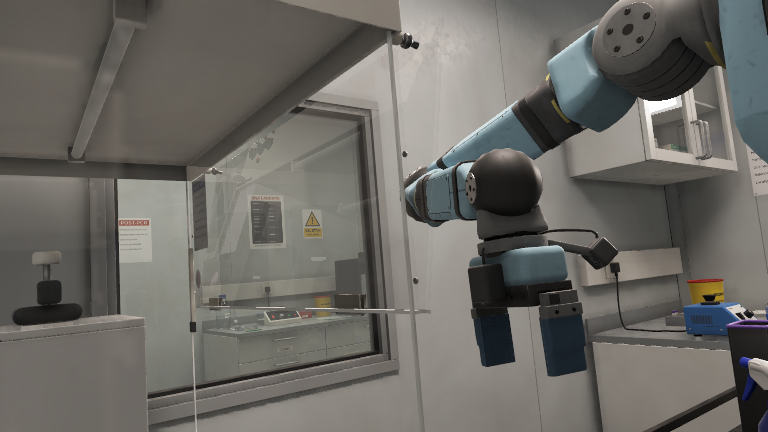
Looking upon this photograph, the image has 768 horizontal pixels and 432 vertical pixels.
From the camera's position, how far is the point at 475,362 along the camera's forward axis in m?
1.595

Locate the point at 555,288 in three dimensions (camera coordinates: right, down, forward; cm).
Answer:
(15.9, 6.7, 48.5)

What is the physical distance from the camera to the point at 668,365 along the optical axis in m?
1.719

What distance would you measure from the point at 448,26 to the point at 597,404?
1.465 metres

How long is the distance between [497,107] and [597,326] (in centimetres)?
91.7

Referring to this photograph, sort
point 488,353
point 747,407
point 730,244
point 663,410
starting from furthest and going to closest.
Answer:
point 730,244, point 663,410, point 747,407, point 488,353

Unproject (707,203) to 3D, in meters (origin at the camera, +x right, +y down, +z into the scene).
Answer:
(1.478, -0.057, 2.383)

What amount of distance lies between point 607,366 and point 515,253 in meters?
1.643

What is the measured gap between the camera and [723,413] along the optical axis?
1590 millimetres

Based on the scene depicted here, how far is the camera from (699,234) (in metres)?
2.410

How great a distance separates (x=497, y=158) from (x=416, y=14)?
4.166 ft

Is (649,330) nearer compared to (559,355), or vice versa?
(559,355)

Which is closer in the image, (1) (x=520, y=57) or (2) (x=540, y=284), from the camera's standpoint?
(2) (x=540, y=284)

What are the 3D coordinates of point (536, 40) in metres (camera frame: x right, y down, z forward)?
(0.591, -0.681, 2.023)

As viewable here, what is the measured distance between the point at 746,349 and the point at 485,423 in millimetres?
792

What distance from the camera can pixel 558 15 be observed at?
214.2 cm

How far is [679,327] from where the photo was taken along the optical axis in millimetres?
1956

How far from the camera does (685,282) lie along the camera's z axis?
96.34 inches

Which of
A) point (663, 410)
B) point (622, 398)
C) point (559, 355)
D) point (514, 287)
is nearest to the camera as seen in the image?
point (559, 355)

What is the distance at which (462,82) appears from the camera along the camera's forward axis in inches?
68.22

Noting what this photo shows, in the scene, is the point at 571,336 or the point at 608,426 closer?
the point at 571,336

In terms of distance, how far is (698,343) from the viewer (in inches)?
64.83

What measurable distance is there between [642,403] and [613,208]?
791 millimetres
